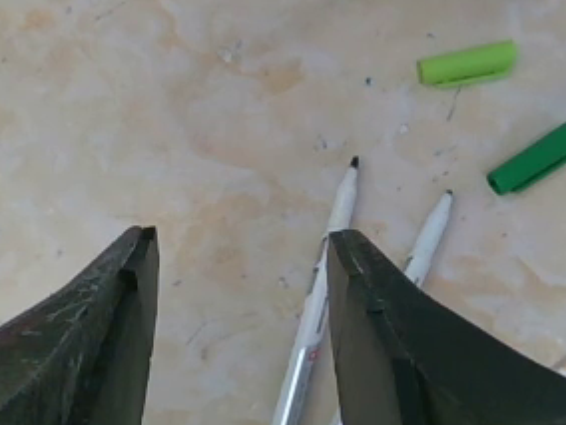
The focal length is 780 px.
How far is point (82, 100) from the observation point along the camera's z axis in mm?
336

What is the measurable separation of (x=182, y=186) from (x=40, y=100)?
0.241 ft

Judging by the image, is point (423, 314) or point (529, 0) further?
point (529, 0)

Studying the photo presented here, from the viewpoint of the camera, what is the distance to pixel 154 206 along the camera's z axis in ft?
1.078

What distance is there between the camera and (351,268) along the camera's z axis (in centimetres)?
12.2

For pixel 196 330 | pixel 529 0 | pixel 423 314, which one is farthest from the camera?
pixel 529 0

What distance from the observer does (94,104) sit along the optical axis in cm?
33.5

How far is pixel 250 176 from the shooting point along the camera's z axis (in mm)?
331

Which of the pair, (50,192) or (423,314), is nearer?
(423,314)

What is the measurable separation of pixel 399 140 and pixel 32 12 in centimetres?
17.3

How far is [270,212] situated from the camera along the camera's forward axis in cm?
32.9

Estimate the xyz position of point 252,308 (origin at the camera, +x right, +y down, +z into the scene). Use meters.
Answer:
(-0.013, 0.038, 0.323)

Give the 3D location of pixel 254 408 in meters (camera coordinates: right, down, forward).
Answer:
(-0.012, 0.076, 0.316)

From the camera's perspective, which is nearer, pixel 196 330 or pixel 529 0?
pixel 196 330

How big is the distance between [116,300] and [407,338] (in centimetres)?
4.0

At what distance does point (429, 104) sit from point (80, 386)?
0.274 m

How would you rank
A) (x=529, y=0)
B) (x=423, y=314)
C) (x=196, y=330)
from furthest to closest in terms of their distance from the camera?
(x=529, y=0)
(x=196, y=330)
(x=423, y=314)

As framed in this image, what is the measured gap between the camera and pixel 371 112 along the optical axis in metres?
0.337

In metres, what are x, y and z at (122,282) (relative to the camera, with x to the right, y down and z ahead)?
(-0.024, 0.010, 0.115)

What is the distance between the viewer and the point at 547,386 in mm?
79

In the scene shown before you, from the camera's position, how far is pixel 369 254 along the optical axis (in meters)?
0.130

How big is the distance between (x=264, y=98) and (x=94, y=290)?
0.235 m
